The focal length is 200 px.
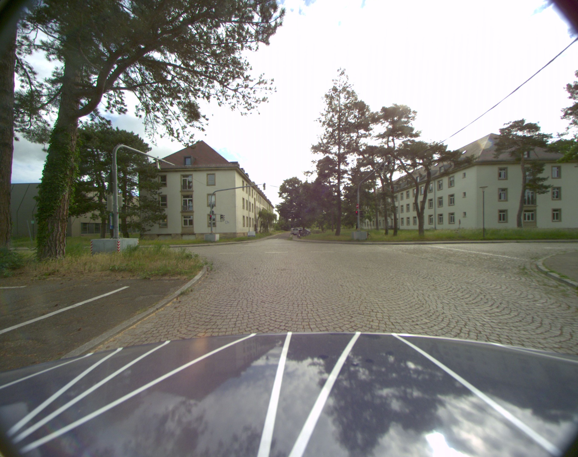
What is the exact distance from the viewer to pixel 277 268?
867 cm

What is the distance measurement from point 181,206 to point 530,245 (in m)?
42.7

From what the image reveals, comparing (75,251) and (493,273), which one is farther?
(75,251)

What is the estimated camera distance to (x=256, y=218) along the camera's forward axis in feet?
171

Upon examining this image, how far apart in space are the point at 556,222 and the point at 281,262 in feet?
164

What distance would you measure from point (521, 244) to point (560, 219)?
28.4 m

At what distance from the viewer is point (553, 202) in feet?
109

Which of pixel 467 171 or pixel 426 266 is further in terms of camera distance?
pixel 467 171

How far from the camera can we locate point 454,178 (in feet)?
127

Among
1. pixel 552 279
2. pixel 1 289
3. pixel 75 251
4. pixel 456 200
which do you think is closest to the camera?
pixel 1 289

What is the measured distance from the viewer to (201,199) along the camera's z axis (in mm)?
34487

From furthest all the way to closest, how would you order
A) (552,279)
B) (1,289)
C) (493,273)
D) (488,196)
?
(488,196) → (493,273) → (552,279) → (1,289)

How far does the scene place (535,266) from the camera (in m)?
8.67

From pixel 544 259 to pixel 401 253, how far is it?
6186mm

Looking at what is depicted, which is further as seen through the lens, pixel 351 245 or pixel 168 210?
pixel 168 210

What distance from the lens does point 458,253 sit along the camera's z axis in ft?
41.3

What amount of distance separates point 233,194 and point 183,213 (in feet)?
29.8

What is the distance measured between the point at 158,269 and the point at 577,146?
23099 millimetres

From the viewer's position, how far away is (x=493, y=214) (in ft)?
110

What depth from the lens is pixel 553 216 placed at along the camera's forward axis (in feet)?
110

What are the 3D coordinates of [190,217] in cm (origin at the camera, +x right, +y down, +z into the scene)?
(-1858, -240, 3787)

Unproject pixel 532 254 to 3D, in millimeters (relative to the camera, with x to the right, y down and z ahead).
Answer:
(14056, 1394, 11753)

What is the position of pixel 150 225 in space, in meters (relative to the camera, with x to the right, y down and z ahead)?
(-20.08, -0.80, 29.21)
